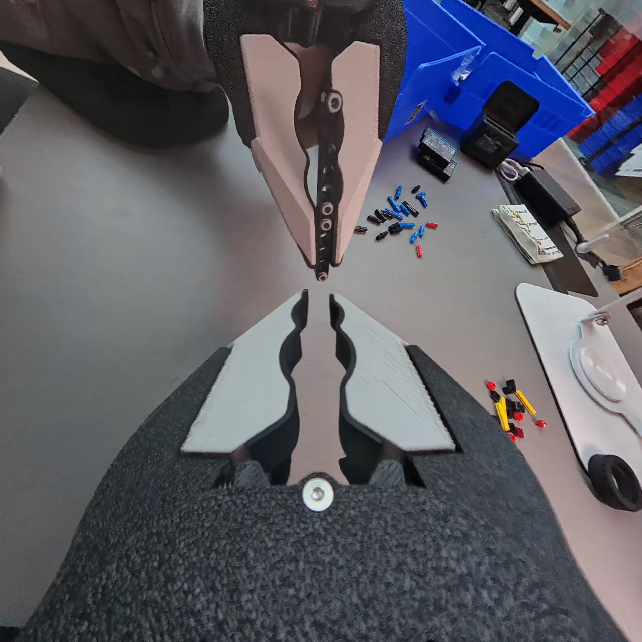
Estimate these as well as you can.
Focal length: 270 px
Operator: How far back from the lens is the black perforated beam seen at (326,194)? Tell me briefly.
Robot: Roughly 13.0cm from the viewpoint.
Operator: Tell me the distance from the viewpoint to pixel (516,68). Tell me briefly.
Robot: Somewhere near 41.1cm.
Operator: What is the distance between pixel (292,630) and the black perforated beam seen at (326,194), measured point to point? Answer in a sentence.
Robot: I'd say 13.9cm.
